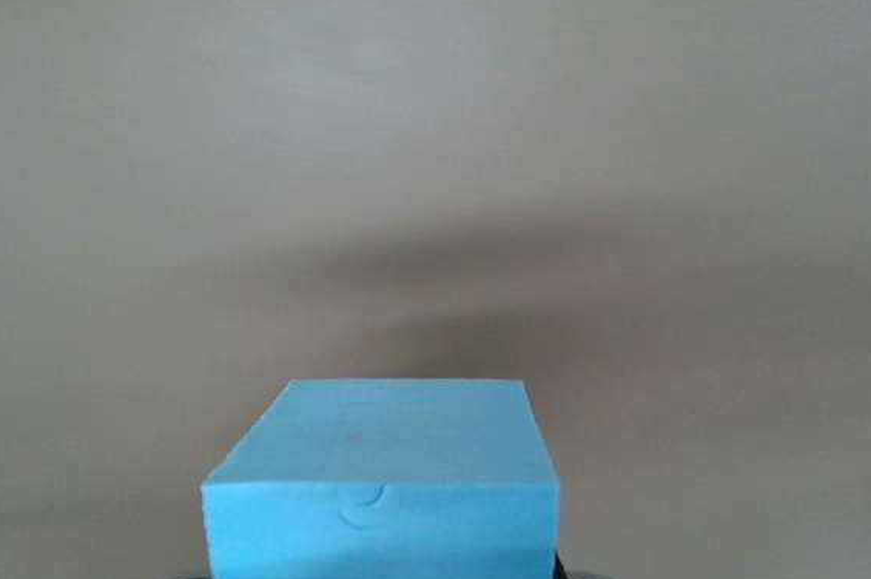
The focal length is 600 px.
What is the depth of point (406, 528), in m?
0.11
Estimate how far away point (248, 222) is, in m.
0.31
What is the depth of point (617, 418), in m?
0.35
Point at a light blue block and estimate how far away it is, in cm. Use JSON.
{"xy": [380, 504], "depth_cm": 10.7}
